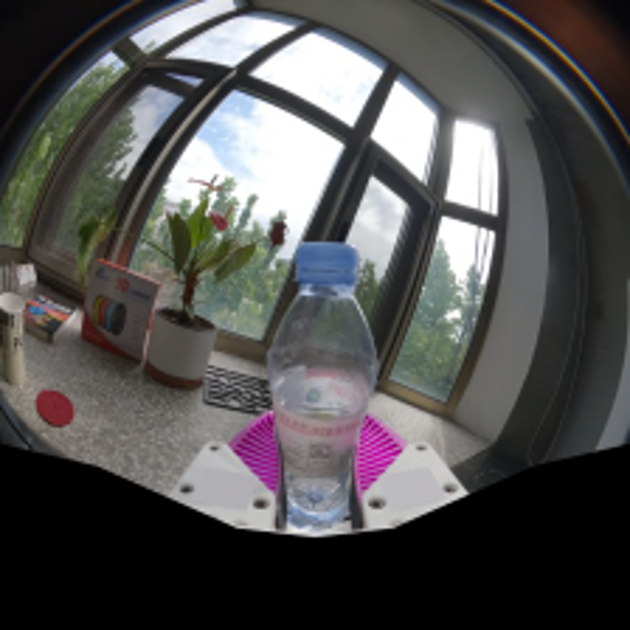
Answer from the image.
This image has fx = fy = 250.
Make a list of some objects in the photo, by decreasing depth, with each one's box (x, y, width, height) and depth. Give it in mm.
black patterned mat: [202, 366, 71, 47]; 605 mm
white plant pot: [143, 309, 74, 79]; 474 mm
green potted plant: [79, 194, 208, 194]; 472 mm
white cardboard box: [82, 259, 78, 101]; 449 mm

